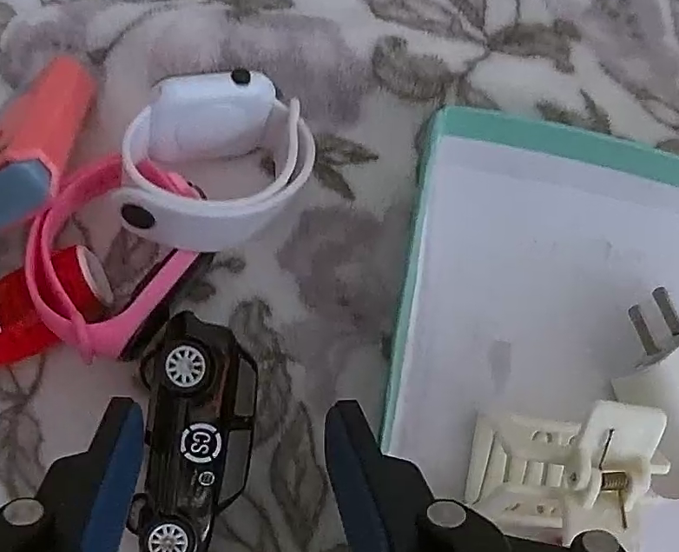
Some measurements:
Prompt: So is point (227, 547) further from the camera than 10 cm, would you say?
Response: yep

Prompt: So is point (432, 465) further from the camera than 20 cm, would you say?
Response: nope

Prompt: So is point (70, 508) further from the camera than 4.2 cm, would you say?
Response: yep

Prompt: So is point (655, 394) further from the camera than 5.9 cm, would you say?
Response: yep

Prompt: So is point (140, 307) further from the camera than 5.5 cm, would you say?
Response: yep

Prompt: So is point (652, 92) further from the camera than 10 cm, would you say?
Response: yep

